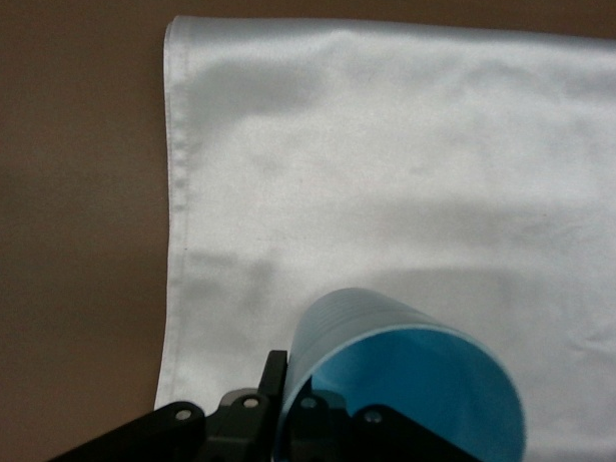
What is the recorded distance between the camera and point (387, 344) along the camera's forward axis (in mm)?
195

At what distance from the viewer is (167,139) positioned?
0.255 m

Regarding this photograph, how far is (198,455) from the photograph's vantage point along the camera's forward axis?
0.087m

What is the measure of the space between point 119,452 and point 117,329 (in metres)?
0.206

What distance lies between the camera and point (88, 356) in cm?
27.8

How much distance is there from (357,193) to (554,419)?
22.3 cm

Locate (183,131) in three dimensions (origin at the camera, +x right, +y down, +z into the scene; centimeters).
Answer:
(-8.1, -6.5, 25.5)

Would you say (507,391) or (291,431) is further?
(507,391)

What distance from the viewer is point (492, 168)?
271 millimetres

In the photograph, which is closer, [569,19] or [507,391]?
[507,391]

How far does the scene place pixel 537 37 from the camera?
261 mm

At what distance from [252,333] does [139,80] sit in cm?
19.2

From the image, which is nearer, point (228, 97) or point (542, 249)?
point (228, 97)

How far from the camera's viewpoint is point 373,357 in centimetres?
19.7

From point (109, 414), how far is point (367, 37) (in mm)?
320

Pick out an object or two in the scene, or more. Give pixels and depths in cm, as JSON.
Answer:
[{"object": "white cloth", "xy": [411, 163], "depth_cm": 26.9}, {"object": "blue cup", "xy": [406, 389], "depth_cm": 18.5}]

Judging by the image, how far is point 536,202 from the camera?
10.75 inches

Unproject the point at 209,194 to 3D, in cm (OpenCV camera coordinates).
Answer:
(-6.7, -2.5, 26.8)
